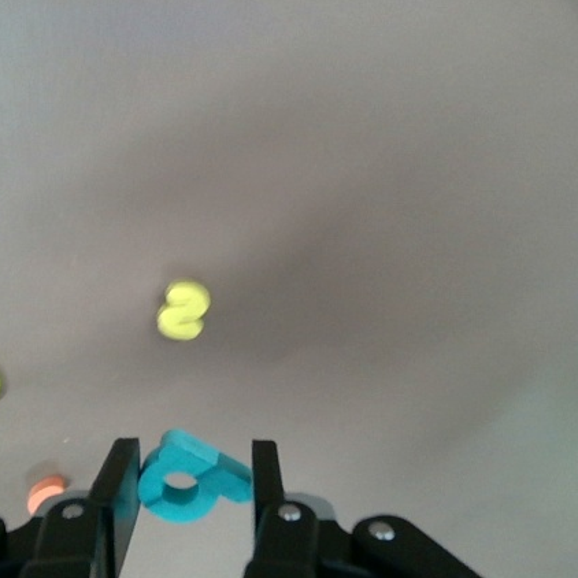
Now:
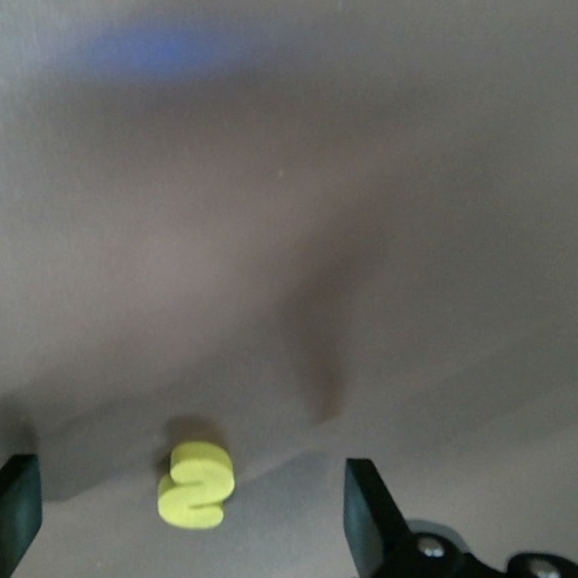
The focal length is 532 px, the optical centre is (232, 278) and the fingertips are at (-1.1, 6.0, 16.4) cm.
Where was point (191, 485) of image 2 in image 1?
[178, 306]
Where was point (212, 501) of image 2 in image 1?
[192, 318]
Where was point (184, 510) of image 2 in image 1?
[174, 325]
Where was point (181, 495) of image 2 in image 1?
[172, 313]
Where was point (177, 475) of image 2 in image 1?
[170, 298]
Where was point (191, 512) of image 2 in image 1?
[178, 326]
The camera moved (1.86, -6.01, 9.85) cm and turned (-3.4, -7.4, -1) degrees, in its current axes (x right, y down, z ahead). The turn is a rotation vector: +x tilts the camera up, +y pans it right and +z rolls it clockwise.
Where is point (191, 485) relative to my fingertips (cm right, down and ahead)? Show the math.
Match in image 1: (178, 306)
Lens distortion: small
Corrected for the turn = (178, 306) rotated by (3.4, 7.4, 1) degrees = (247, 274)
Parallax in y = 274 - 485 = -211 px
Pixels from centre = 274 - 278 = -4 px
Depth = (focal length * move down - pixels from centre * move ahead) / parallax = (532 * (-6.01) - (-4) * 9.85) / (-211) = (-3197.32 - (-39.4)) / (-211) = -3157.92 / (-211) = 15.0 cm
Right of the camera = (x - centre x) * depth / focal length = (191 - 232) * 15.0 / 532 = -1.2 cm
Down from the camera = (y - centre y) * depth / focal length = (485 - 278) * 15.0 / 532 = 5.8 cm
From the fingertips = (right, down, depth) - fingertips = (-1.2, 5.8, 15.0) - (-1.1, 6.0, 16.4) = (-0.1, -0.2, -1.4) cm
Between the fingers? yes
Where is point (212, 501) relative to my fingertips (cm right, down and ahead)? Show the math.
Match in image 1: (192, 318)
Lens distortion: small
Corrected for the turn = (192, 318) rotated by (3.4, 7.4, 1) degrees = (260, 286)
Parallax in y = 286 - 501 = -215 px
Pixels from centre = 286 - 278 = 8 px
Depth = (focal length * move down - pixels from centre * move ahead) / parallax = (532 * (-6.01) - 8 * 9.85) / (-215) = (-3197.32 - 78.8) / (-215) = -3276.12 / (-215) = 15.2 cm
Right of the camera = (x - centre x) * depth / focal length = (212 - 232) * 15.2 / 532 = -0.6 cm
Down from the camera = (y - centre y) * depth / focal length = (501 - 278) * 15.2 / 532 = 6.4 cm
From the fingertips = (right, down, depth) - fingertips = (-0.6, 6.4, 15.2) - (-1.1, 6.0, 16.4) = (0.5, 0.4, -1.2) cm
Between the fingers? yes
